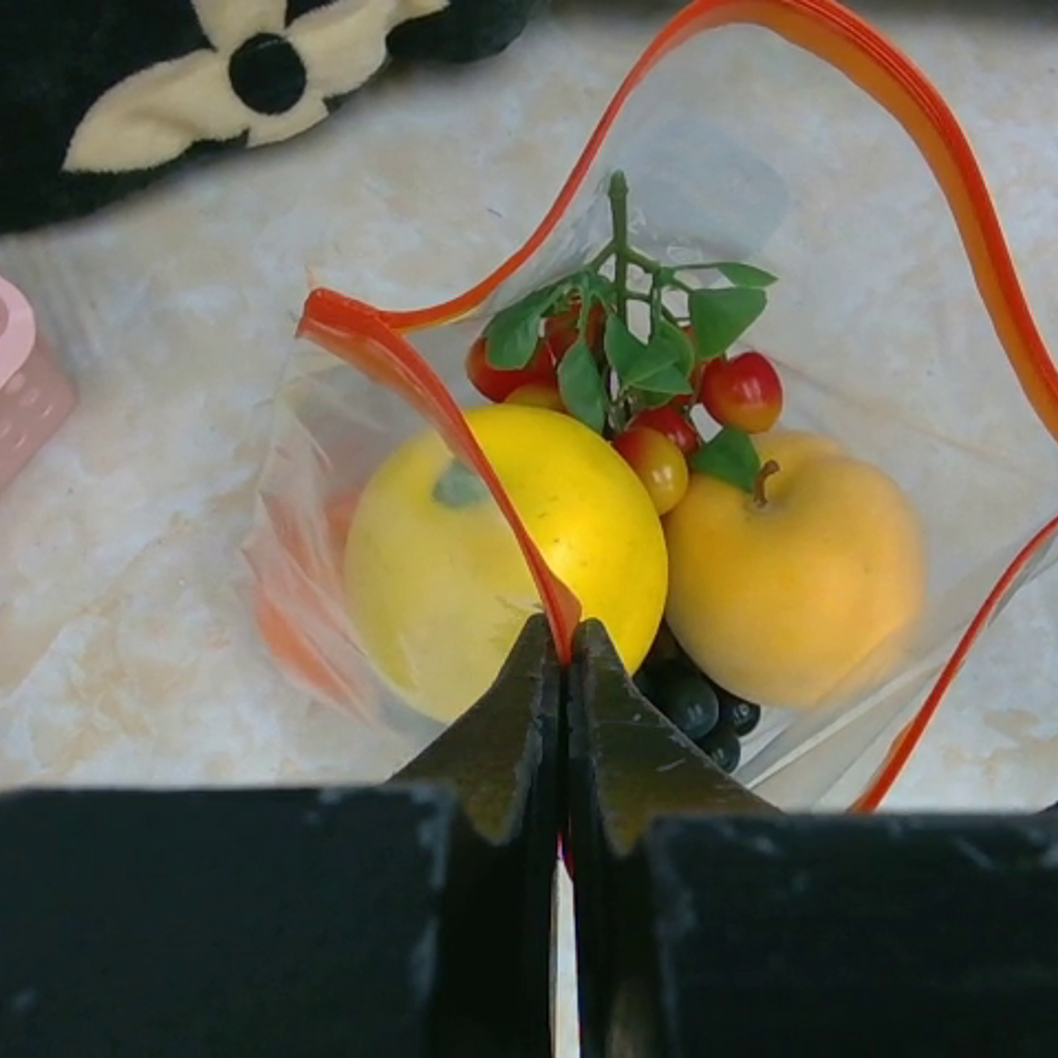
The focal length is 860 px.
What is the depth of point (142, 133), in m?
0.332
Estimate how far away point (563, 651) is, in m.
0.127
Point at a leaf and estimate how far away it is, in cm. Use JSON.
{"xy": [726, 457], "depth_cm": 24.3}
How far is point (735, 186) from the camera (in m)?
0.437
